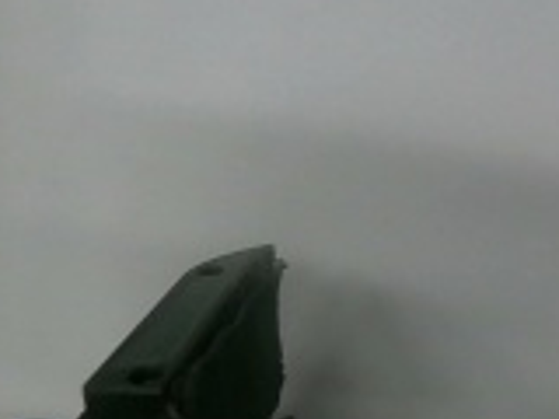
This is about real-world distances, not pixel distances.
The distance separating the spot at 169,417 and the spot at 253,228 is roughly 7.5 cm.
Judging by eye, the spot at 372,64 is 15.0 cm from the camera.
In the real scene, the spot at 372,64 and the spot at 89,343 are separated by 7.4 cm, point to point.
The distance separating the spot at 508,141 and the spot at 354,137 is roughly 2.9 cm.
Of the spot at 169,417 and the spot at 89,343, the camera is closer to the spot at 169,417.
